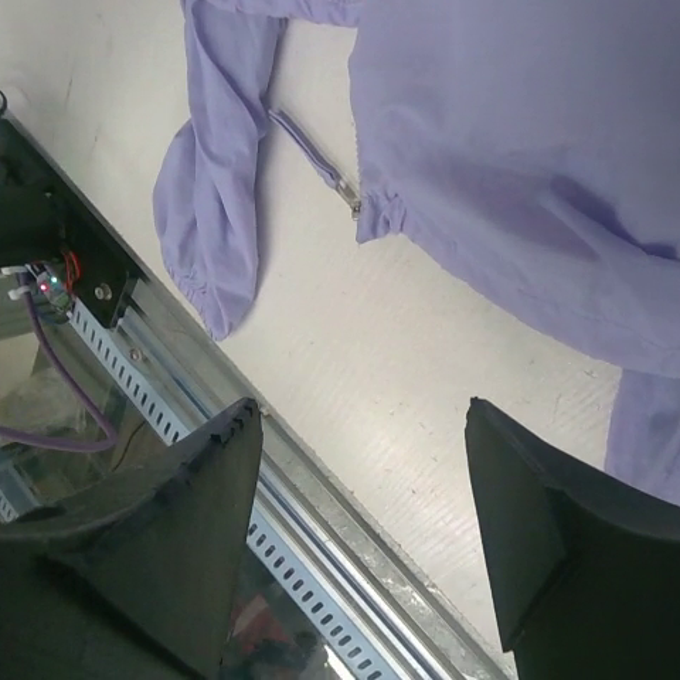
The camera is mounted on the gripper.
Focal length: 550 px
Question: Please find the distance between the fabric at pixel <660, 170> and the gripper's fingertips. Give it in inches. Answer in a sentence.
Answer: The separation between the fingertips and the fabric at pixel <660, 170> measures 5.0 inches.

